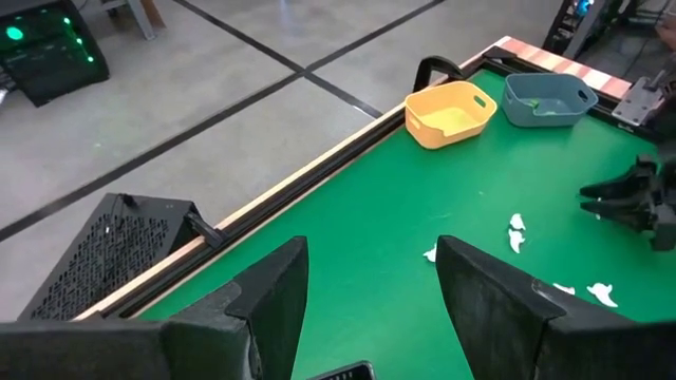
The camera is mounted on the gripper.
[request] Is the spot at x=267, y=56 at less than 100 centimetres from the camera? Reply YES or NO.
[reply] NO
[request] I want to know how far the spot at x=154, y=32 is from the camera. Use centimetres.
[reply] 277.4
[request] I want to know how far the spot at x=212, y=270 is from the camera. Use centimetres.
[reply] 47.4
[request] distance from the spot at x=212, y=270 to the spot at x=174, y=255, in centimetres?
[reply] 5.8
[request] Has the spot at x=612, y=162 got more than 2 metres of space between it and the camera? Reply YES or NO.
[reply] NO
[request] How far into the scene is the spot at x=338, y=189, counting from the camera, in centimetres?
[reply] 57.2
